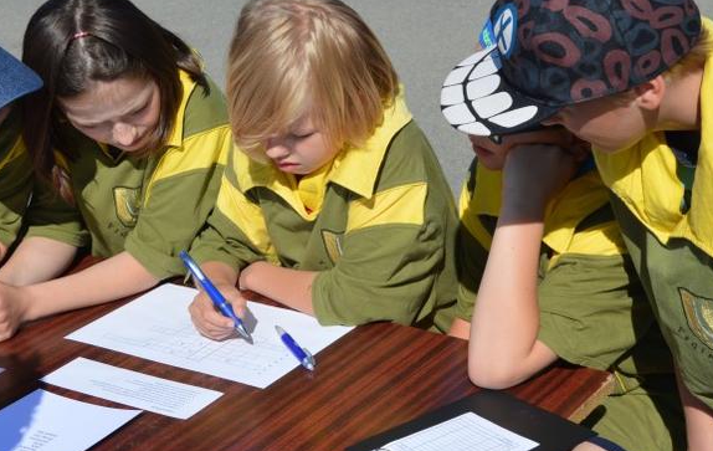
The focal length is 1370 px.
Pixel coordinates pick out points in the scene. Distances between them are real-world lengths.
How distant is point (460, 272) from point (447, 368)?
478mm

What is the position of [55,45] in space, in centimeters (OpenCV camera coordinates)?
(-59, -35, 266)

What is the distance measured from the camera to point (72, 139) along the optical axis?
2941 millimetres

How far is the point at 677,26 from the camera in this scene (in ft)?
6.21

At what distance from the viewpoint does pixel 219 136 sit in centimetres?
292

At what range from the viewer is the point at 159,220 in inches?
111

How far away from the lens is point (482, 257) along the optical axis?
2.78 metres

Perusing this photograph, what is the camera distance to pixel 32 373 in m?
2.39

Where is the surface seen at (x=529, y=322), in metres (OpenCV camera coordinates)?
(0.29, 0.16, 2.30)

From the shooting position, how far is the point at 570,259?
2488 mm

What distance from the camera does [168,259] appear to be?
2767 millimetres

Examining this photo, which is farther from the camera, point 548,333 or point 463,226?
point 463,226

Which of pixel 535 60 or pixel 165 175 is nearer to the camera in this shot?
pixel 535 60

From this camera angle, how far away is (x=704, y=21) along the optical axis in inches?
79.1

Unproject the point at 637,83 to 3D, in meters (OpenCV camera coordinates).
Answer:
(0.38, -0.19, 1.88)

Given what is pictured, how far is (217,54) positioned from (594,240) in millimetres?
4373

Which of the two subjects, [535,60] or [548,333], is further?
[548,333]

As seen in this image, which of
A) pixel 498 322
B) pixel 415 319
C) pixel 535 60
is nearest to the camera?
pixel 535 60

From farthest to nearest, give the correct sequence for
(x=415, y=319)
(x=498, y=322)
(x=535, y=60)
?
1. (x=415, y=319)
2. (x=498, y=322)
3. (x=535, y=60)

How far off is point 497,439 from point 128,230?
1217 mm

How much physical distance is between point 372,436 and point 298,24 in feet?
2.84

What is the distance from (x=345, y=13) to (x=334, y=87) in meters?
0.18

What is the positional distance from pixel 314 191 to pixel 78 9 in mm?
588
